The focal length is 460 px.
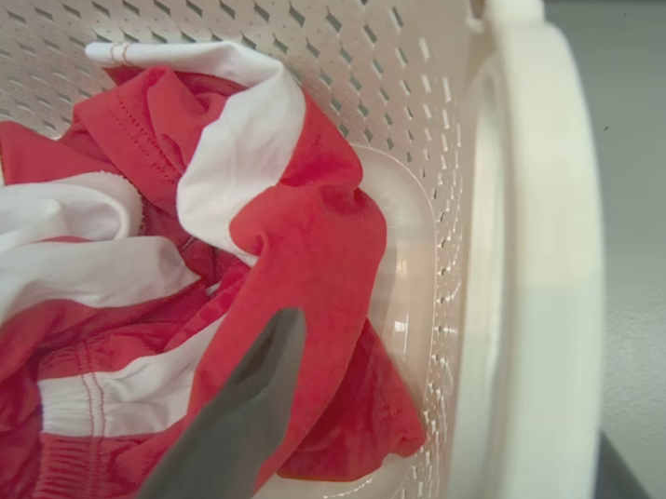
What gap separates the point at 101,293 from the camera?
0.544ft

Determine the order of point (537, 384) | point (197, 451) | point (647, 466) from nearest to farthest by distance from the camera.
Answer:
1. point (537, 384)
2. point (197, 451)
3. point (647, 466)

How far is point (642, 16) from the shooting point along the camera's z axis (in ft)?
0.61

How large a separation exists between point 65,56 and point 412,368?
185 millimetres

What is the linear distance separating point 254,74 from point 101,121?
64 millimetres

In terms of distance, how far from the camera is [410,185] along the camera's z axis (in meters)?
0.18

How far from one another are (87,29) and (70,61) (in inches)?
1.05

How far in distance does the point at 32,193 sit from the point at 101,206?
22 millimetres

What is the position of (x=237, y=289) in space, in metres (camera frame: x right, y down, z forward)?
(-0.035, 0.015, 0.181)

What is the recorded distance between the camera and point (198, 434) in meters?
0.08

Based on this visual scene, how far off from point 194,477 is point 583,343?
0.06m

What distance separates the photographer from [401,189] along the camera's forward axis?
18.3 centimetres

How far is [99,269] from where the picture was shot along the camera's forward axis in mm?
165

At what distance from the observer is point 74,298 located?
0.16 meters

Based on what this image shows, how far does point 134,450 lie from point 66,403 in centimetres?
2.6

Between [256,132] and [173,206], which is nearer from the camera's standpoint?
[256,132]

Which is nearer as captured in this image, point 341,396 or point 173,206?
point 341,396

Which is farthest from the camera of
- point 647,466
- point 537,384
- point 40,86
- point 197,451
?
point 40,86

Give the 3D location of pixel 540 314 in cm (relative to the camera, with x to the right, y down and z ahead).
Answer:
(2.1, 0.6, 4.3)

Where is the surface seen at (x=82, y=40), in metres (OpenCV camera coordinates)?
(-0.092, -0.077, 0.197)

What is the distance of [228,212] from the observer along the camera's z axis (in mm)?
172

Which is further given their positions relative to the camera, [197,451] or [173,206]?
[173,206]

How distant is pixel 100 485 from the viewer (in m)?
0.15
